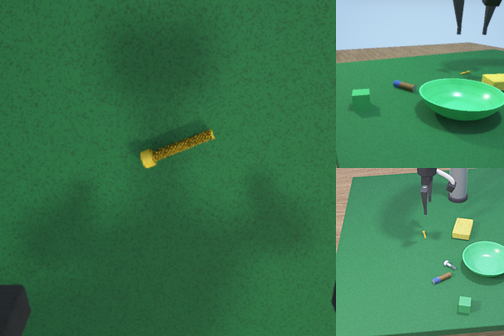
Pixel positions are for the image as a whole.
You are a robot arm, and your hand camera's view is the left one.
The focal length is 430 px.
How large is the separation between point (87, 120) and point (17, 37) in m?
0.05

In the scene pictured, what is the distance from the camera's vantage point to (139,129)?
229mm

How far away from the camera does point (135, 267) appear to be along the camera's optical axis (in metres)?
0.27

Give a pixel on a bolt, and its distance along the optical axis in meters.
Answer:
(173,149), 0.227 meters

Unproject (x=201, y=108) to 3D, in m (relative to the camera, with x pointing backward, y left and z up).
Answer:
(-0.224, -0.018, 0.030)

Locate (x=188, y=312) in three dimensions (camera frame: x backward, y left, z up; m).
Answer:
(-0.288, -0.014, -0.100)

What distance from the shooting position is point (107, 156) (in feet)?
0.77

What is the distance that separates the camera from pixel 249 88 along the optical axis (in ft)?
0.72

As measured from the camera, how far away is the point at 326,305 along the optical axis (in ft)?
0.94

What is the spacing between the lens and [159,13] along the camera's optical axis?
0.668 ft

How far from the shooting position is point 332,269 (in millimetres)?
272

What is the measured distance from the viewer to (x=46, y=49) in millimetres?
211
